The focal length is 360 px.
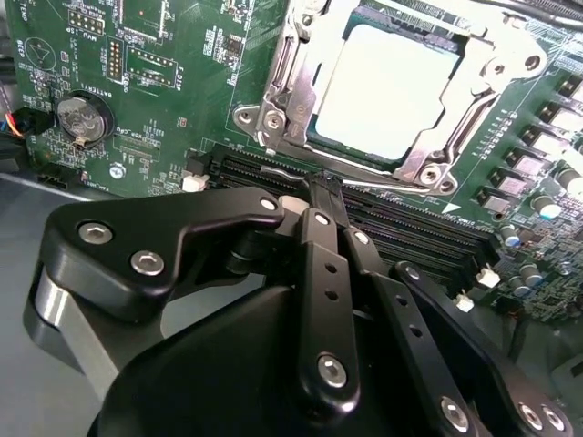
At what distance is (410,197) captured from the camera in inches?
6.58

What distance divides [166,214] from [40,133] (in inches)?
4.24

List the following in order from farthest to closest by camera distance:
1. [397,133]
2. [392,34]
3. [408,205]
[408,205] > [397,133] > [392,34]

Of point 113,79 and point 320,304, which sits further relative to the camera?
point 113,79

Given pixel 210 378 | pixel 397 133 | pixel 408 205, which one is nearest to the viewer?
pixel 210 378

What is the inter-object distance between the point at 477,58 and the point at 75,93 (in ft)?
0.515

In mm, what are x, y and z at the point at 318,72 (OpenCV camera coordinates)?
(10, -53, 131)

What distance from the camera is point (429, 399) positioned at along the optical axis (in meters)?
0.064

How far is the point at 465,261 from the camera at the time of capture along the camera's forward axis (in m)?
0.182

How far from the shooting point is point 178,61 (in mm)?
140

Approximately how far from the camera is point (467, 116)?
137 millimetres

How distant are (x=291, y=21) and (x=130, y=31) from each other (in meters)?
0.062

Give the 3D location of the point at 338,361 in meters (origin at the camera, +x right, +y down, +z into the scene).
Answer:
(0.009, 0.027, 0.066)

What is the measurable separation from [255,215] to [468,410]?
67mm

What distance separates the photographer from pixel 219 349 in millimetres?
66

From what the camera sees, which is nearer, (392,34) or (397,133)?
(392,34)

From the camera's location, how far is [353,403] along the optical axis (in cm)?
6.1

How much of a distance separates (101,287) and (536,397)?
0.315 feet

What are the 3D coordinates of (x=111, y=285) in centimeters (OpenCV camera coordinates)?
(-3.4, 1.3, 6.7)

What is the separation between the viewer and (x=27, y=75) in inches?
5.85

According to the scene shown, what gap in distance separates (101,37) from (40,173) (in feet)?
0.248

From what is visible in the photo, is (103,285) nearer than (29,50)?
Yes

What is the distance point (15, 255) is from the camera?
0.144m
